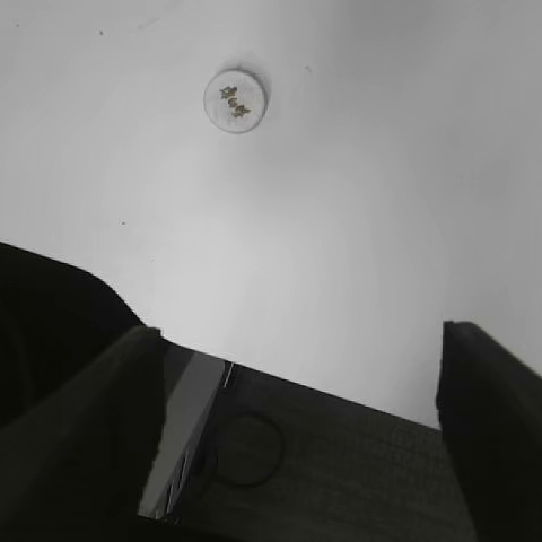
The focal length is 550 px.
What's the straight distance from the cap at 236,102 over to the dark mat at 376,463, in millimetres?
1082 millimeters
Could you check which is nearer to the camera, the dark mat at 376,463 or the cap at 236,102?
the cap
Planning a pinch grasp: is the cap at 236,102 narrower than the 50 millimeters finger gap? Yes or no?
yes
